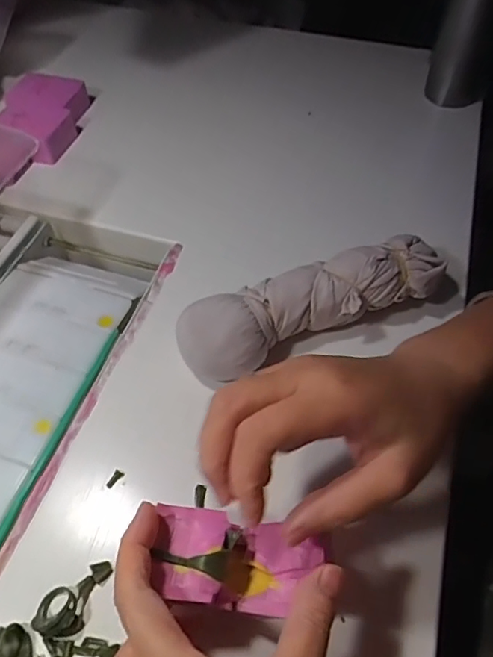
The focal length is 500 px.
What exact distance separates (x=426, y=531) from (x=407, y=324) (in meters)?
0.165

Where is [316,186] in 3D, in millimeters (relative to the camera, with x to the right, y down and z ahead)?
(114, -232, 818)

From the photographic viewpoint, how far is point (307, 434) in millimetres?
216

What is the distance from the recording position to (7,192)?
0.500 metres

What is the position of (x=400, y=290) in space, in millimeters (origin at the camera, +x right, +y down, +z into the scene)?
(118, -29, 384)

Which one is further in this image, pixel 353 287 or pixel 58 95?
pixel 58 95

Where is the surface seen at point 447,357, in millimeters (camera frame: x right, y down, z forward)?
(110, 16, 276)

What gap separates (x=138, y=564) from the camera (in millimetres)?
242

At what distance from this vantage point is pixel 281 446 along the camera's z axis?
21.3 centimetres

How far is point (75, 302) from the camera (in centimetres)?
41.0

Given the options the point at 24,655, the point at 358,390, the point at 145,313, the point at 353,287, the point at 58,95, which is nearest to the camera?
the point at 358,390

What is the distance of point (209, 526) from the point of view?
27.2cm

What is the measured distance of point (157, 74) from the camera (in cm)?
66.9

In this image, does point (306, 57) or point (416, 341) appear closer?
point (416, 341)

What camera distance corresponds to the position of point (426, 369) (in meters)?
0.263

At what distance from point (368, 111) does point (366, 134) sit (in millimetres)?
44

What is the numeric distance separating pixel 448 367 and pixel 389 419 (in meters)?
0.061

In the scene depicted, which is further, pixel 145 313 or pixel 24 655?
pixel 145 313

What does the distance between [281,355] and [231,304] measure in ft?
0.239

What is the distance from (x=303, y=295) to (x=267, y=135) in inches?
17.78

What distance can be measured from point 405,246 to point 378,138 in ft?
1.295

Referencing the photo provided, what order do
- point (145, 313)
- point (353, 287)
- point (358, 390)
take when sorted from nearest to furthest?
point (358, 390), point (353, 287), point (145, 313)

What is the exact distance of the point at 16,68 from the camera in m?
0.644
